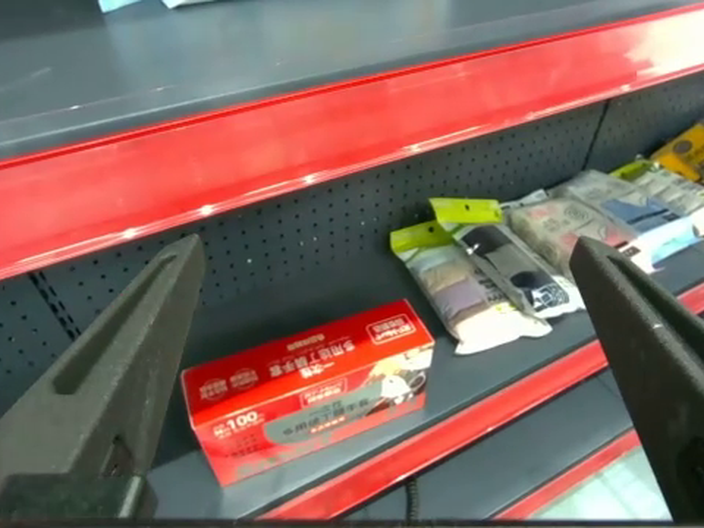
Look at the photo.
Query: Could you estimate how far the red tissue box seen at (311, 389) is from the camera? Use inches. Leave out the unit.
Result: 17.4
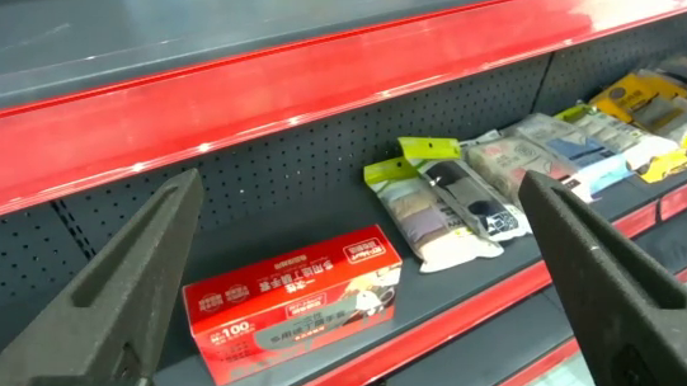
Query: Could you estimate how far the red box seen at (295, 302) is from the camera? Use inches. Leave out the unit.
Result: 17.3
